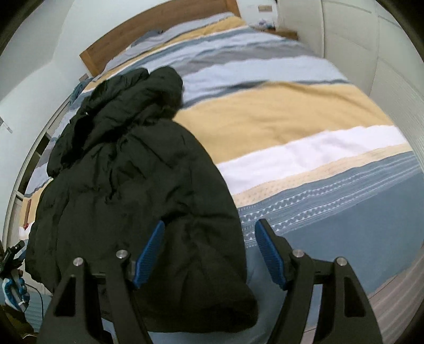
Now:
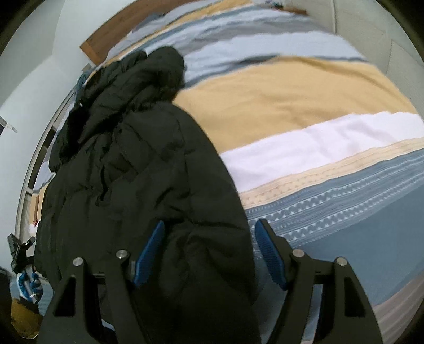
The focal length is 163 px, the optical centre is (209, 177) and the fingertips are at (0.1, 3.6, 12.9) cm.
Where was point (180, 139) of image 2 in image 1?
[185, 149]
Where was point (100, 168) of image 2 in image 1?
[108, 173]
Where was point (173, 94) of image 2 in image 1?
[173, 112]
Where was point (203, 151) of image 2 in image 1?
[204, 160]
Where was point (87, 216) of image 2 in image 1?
[93, 214]
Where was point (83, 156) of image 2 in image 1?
[89, 161]
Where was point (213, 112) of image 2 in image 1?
[209, 130]
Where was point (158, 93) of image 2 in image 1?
[160, 111]
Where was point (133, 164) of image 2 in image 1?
[141, 170]
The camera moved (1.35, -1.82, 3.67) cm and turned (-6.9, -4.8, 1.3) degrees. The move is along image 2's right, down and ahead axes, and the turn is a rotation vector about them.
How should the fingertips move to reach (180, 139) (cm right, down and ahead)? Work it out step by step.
Match in image 1: (185, 149)
Lens distortion: small
Without the rotation = (185, 149) rotated by (6.9, 4.8, -1.3) degrees = (197, 129)
Parallax in x = 197 − 180 = 17 px
Pixels from centre = 197 − 209 = -12 px
Depth = (focal length × move right − pixels from centre × move ahead) / parallax = (163 × 1.35 − (-12) × 3.67) / 17 = (220.05 − (-44.04)) / 17 = 264.09 / 17 = 15.5 cm
Right of the camera ≈ -2.9 cm
Down from the camera ≈ -3.7 cm
Offset = (right, down, depth) − fingertips = (-2.9, -3.7, 15.5) − (0.1, 3.6, 12.9) = (-3.0, -7.3, 2.6) cm
Between the fingers? no
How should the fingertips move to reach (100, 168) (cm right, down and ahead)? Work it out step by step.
Match in image 1: (108, 173)
Lens distortion: too large to triangulate
Estimated depth ≈ 18.5 cm
Right of the camera ≈ -14.8 cm
Down from the camera ≈ -1.2 cm
Offset = (right, down, depth) − fingertips = (-14.8, -1.2, 18.5) − (0.1, 3.6, 12.9) = (-14.9, -4.8, 5.6) cm
Between the fingers? no
